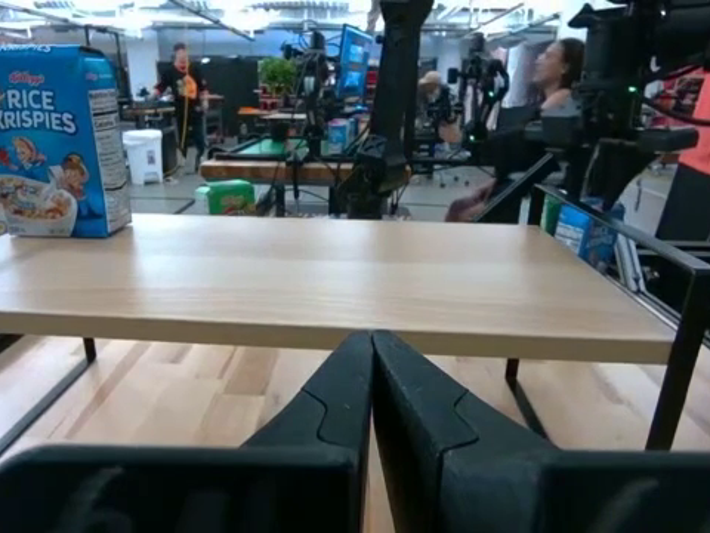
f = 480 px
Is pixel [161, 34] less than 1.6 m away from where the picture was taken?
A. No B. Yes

A. No

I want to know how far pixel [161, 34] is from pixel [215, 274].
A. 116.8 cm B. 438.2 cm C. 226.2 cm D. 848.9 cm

B. 438.2 cm

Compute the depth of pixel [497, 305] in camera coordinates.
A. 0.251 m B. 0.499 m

A. 0.251 m

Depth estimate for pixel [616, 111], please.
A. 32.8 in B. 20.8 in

B. 20.8 in

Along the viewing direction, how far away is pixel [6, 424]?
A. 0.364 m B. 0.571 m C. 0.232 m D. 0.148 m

A. 0.364 m

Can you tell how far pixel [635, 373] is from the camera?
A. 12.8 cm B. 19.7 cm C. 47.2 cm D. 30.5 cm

C. 47.2 cm

